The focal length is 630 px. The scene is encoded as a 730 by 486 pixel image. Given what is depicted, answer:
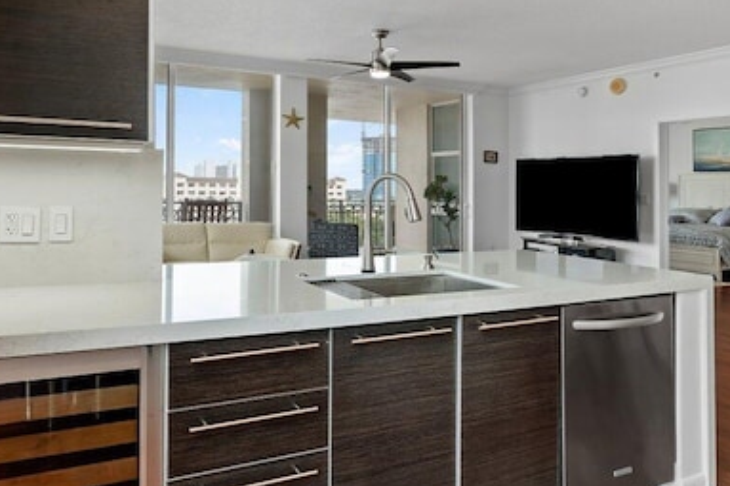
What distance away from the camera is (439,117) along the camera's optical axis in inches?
321

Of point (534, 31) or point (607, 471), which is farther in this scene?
point (534, 31)

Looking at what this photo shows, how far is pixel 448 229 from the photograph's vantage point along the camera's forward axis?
8.08 m

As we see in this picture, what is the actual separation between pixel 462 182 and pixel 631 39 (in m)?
2.95

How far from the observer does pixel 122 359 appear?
4.92 feet

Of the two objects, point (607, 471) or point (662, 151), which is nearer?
point (607, 471)

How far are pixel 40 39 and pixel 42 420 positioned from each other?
3.14 ft

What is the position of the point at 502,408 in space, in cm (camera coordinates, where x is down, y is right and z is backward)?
(53, 44, -207)

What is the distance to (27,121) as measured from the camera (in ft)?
5.20

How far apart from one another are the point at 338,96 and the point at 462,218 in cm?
219

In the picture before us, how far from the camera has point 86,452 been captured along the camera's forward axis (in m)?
1.50

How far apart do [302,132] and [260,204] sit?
0.93 m

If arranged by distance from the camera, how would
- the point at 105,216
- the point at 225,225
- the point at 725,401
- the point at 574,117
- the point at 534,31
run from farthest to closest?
the point at 574,117, the point at 225,225, the point at 534,31, the point at 725,401, the point at 105,216

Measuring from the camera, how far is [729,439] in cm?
313

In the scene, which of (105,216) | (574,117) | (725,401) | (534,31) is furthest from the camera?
(574,117)

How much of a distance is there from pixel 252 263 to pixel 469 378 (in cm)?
113

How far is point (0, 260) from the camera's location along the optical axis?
6.15 feet

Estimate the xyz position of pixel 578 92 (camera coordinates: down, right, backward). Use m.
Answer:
(-1.76, 2.46, -7.25)

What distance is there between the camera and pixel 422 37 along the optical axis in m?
5.35

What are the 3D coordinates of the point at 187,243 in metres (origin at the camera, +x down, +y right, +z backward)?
(-0.01, -1.70, -5.93)

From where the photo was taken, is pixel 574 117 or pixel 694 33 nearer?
pixel 694 33

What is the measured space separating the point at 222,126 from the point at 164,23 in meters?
1.71

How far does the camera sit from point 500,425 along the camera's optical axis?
2071 millimetres
